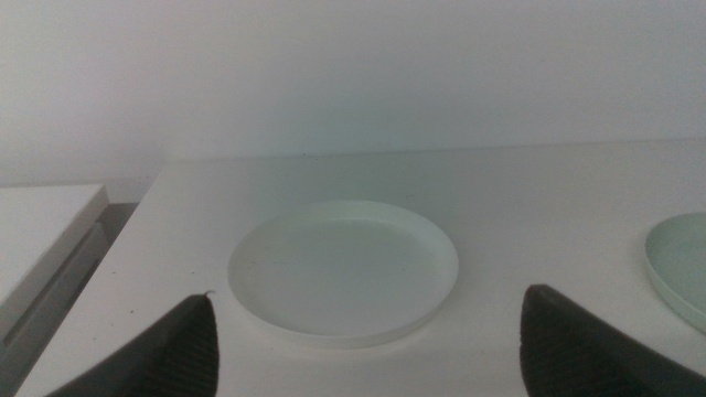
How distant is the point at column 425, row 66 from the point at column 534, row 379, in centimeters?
53
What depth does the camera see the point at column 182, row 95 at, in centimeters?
60
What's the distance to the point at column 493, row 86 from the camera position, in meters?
0.61
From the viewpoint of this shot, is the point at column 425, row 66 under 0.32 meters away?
no
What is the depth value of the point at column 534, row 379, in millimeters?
112
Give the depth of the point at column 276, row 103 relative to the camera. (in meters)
0.61
